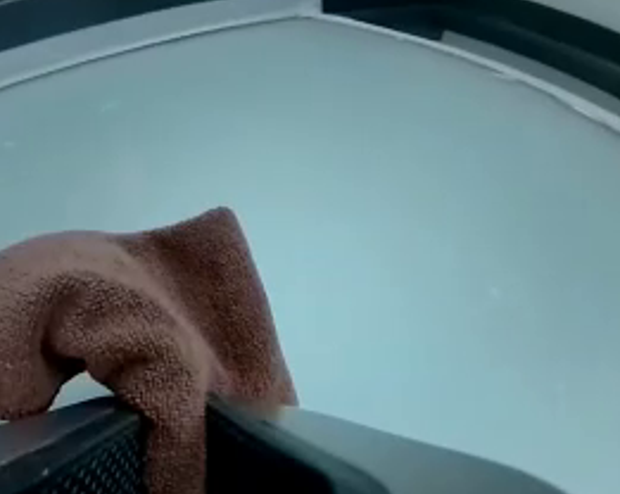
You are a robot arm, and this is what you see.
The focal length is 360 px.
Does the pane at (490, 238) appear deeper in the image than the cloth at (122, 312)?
Yes

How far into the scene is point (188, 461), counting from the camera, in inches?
3.6 inches

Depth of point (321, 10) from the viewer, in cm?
65.4 centimeters

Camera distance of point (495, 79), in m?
0.437 meters

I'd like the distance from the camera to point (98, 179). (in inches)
8.5 inches

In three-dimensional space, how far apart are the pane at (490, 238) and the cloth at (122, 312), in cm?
20.3 centimeters

